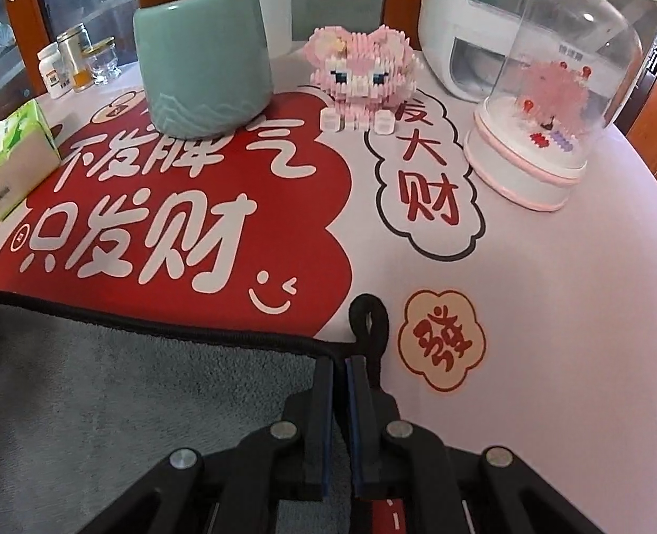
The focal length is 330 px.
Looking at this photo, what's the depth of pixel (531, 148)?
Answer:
18.6 centimetres
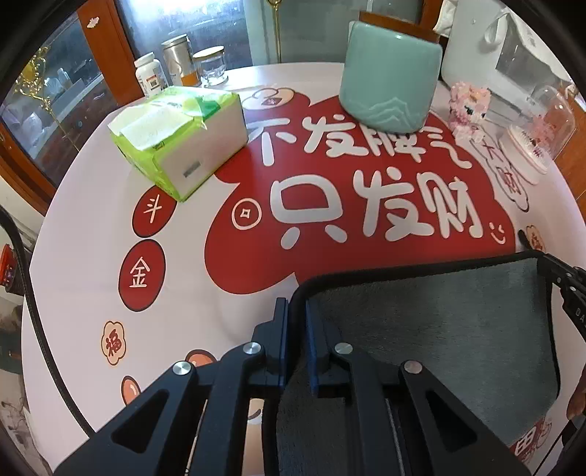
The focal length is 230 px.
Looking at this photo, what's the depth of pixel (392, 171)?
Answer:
19.4 centimetres
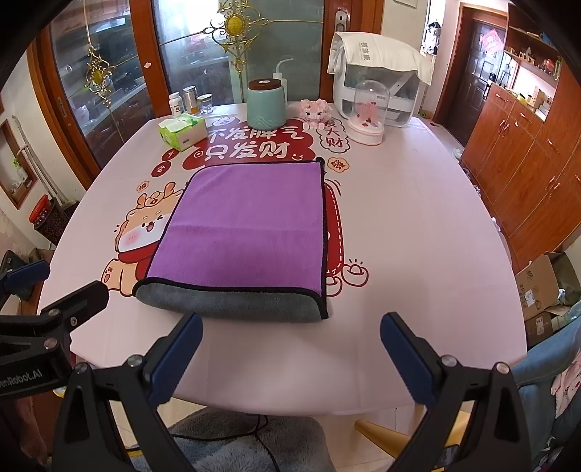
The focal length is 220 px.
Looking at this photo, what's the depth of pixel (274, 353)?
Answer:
26.4 centimetres
